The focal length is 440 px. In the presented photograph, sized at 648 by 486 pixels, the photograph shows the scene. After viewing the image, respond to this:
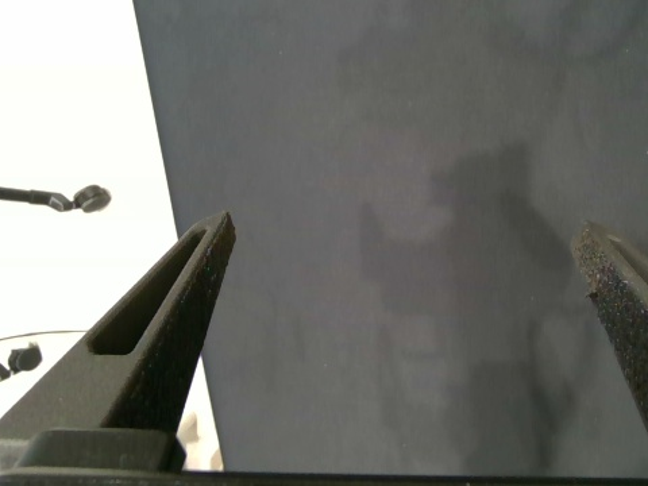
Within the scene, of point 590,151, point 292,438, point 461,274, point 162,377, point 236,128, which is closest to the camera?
point 162,377

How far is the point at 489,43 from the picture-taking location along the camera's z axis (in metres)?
0.248

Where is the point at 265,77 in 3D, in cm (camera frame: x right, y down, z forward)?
(-3.8, -11.1, 29.9)

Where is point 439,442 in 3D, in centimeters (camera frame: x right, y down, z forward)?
(8.5, 14.6, 31.2)

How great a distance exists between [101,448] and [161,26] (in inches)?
12.63

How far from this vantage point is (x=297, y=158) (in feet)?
0.995

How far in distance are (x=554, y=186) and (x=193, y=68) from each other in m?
0.254

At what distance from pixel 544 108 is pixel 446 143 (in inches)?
2.38

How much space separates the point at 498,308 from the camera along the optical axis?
0.278m

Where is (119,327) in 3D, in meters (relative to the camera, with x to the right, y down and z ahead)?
(-0.038, 0.016, 0.087)

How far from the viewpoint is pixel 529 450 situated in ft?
0.951

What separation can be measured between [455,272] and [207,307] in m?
0.211

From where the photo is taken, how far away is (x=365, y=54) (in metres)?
0.274

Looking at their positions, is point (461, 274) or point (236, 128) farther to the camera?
point (236, 128)

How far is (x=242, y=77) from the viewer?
30.4 centimetres

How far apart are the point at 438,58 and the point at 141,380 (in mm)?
249

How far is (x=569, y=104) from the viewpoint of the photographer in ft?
0.789

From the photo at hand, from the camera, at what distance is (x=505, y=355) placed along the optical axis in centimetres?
28.3

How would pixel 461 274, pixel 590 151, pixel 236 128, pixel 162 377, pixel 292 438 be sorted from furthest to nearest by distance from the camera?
pixel 292 438
pixel 236 128
pixel 461 274
pixel 590 151
pixel 162 377

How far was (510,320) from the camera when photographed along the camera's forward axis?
0.277 meters

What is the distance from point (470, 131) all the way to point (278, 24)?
143 millimetres

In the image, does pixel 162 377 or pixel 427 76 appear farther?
pixel 427 76
